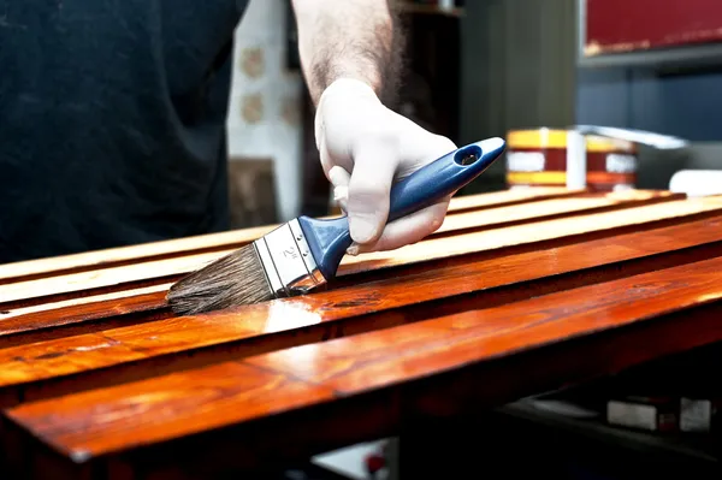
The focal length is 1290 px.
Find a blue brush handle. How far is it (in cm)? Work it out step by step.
Position in the image: (404, 199)
Opposite edges: (311, 252), (503, 141)
Size in pixels = sqrt((503 - 311)**2 + (252 - 141)**2) = 222 px
Actual size ~ 12.9 cm
Distance = focal length * actual size / size in pixels = 1290 * 12.9 / 222 = 75.0 cm
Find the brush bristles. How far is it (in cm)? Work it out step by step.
Position in the image: (222, 284)
Opposite edges: (169, 302), (264, 271)
Size in pixels = sqrt((264 - 169)**2 + (302 - 271)**2) = 100 px
Actual size ~ 5.8 cm
Distance = focal length * actual size / size in pixels = 1290 * 5.8 / 100 = 74.8 cm
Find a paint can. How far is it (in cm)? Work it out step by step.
Position in the image: (569, 160)
Opposite edges: (507, 154), (637, 166)
Size in pixels = sqrt((637 - 507)**2 + (166 - 154)**2) = 131 px
Actual size ~ 12.3 cm
Distance = focal length * actual size / size in pixels = 1290 * 12.3 / 131 = 121.1 cm
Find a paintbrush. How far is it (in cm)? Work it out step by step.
Position in the image: (318, 242)
Opposite edges: (176, 312), (503, 148)
Size in pixels = sqrt((503 - 176)**2 + (312 - 148)**2) = 366 px
Actual size ~ 21.3 cm
Distance = focal length * actual size / size in pixels = 1290 * 21.3 / 366 = 75.1 cm
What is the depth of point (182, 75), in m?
1.157
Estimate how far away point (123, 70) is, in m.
1.123
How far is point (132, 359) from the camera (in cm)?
61.0
